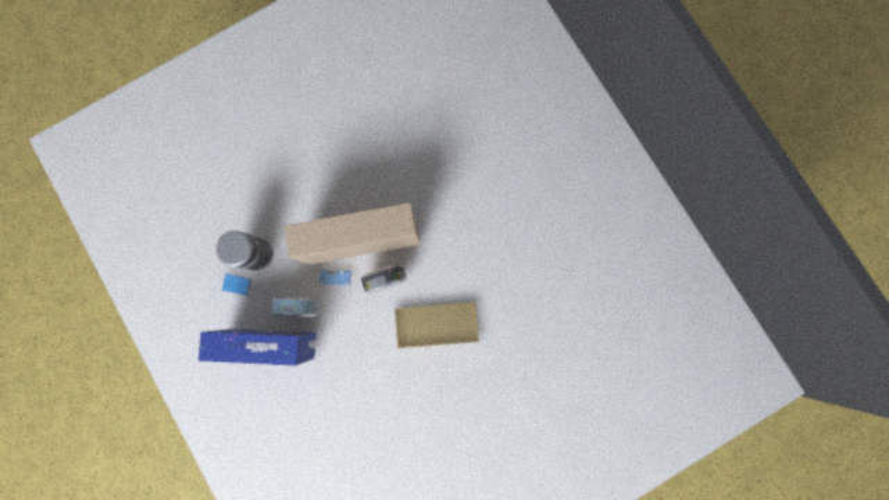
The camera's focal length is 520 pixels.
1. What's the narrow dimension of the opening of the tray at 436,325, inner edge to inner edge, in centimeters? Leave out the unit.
7
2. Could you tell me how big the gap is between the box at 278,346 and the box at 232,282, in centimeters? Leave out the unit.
7
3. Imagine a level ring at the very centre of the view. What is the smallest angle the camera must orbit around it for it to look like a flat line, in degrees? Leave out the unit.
84
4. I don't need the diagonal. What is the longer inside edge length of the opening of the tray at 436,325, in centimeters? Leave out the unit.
15
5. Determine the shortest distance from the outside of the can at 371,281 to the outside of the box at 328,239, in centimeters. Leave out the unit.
4
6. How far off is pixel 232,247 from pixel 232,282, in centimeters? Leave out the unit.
14
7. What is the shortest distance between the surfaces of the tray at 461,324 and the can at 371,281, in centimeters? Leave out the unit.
4
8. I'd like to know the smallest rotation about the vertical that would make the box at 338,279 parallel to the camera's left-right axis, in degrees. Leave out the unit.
2
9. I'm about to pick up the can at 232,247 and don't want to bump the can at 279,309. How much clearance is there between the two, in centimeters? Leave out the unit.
7
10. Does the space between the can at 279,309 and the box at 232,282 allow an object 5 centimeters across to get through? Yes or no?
Yes.
